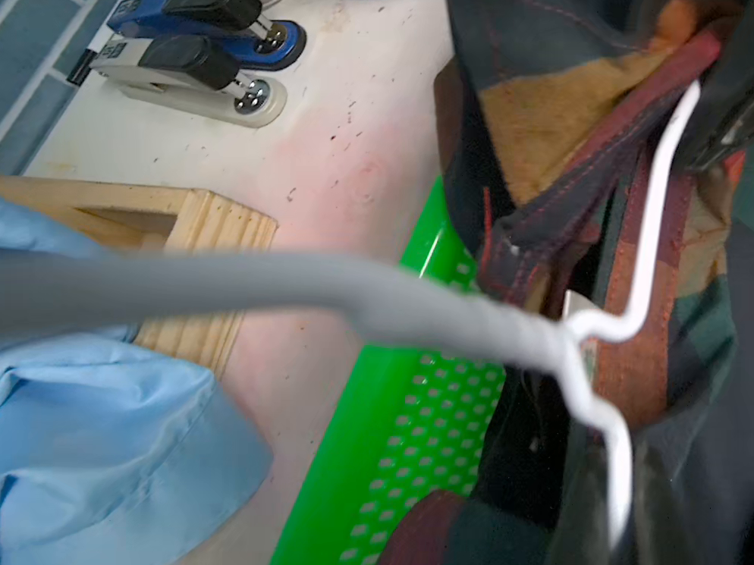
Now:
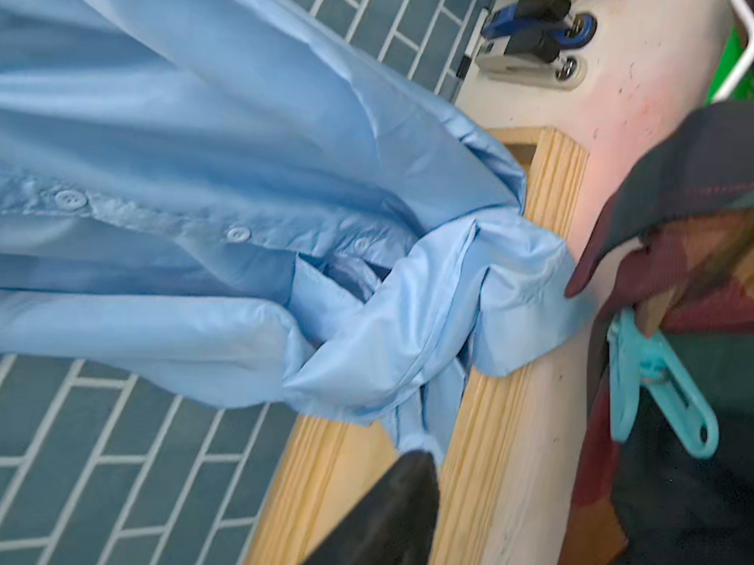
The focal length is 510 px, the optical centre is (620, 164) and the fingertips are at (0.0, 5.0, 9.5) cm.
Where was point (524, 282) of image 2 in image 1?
[100, 482]
